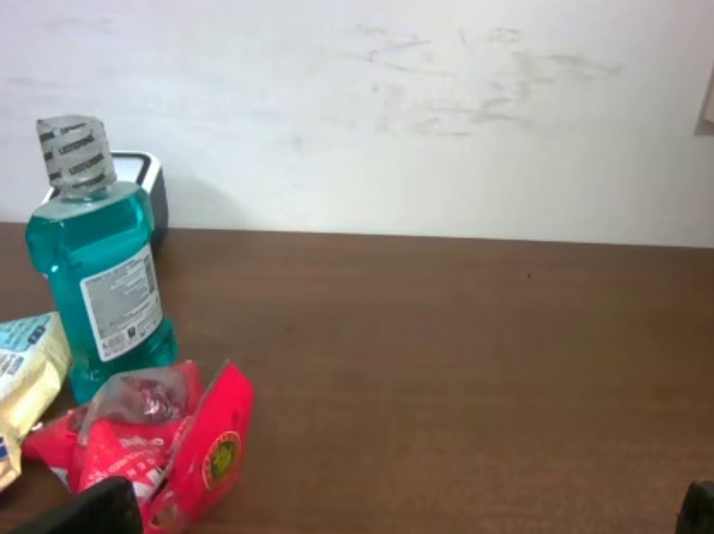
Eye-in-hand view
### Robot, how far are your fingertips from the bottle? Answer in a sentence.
It measures 27.7 cm.

